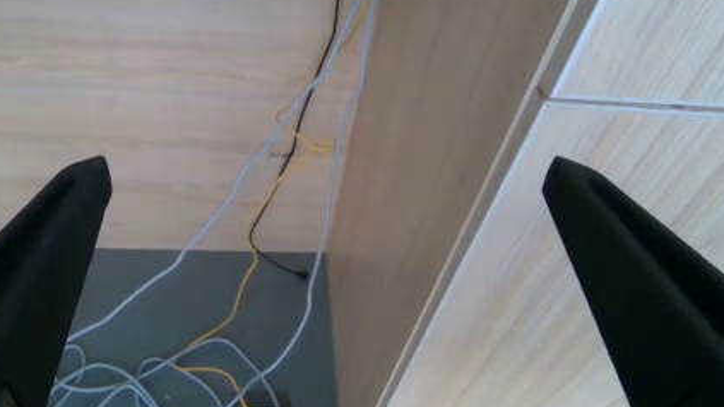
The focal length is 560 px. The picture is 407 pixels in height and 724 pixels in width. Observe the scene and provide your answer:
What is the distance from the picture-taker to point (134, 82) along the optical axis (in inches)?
35.41

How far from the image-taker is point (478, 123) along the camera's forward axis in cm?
49.9

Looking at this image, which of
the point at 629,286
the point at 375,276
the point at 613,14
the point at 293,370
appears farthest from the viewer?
the point at 293,370

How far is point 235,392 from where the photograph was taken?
1.03 m

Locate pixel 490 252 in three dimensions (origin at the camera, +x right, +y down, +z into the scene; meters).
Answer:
(0.106, 0.042, 0.505)

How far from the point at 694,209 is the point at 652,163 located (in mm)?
73

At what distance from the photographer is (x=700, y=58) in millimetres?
361

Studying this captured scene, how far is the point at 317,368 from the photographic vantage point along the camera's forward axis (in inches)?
42.80

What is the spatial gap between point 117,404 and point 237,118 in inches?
21.50

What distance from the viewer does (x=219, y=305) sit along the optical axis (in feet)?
3.70

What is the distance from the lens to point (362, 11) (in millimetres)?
839

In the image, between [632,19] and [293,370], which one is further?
[293,370]

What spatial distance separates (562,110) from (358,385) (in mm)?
624

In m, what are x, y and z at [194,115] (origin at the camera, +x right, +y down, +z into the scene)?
(-0.285, -0.147, 0.957)

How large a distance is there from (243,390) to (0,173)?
601 mm

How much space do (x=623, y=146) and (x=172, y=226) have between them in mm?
933

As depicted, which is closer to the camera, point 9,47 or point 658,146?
point 658,146

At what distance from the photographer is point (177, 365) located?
1041mm

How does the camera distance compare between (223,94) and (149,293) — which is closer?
(223,94)

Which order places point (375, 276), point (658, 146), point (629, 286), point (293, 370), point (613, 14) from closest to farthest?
1. point (629, 286)
2. point (613, 14)
3. point (658, 146)
4. point (375, 276)
5. point (293, 370)

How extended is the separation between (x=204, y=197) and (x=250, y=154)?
14.6cm

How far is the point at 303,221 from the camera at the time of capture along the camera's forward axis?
1.16m

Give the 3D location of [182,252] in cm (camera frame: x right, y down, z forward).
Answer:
(-37.9, 10.6, 118.7)
